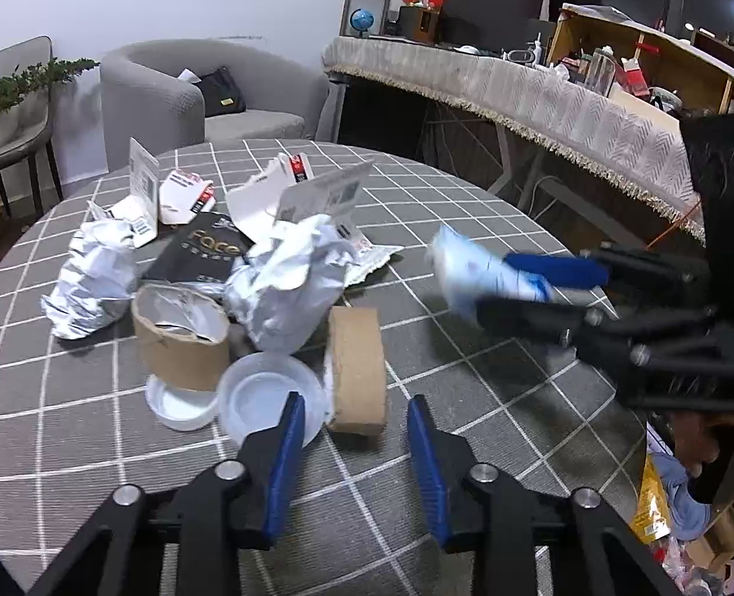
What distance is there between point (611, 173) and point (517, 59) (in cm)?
42.4

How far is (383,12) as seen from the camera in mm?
1348

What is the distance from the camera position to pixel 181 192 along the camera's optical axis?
0.244 meters

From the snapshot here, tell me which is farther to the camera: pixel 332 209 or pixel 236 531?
pixel 332 209

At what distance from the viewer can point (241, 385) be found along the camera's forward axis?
0.131 m

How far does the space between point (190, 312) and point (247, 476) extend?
104 mm

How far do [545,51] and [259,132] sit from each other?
3.176ft

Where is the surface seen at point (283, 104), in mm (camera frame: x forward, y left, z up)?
(1159, 300, 718)

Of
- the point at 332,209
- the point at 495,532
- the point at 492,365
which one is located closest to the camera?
the point at 495,532

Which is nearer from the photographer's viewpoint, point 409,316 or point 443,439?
point 443,439

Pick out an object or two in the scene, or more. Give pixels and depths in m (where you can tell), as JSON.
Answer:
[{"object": "black packet", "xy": [207, 254], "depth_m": 0.174}, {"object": "plant", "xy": [9, 120]}, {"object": "long draped counter", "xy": [533, 96], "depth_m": 0.715}, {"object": "brown tape roll", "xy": [180, 355], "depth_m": 0.114}, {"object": "grey armchair", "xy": [195, 96], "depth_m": 0.660}, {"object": "pack", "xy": [475, 277], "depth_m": 0.139}]

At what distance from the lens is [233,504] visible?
6.5cm

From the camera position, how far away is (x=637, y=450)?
140 mm

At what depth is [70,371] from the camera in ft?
0.393

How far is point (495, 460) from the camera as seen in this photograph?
0.430ft

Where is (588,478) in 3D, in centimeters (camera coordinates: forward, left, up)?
(12.6, -10.3, -8.1)

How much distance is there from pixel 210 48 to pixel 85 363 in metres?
1.481

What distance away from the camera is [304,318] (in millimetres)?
129
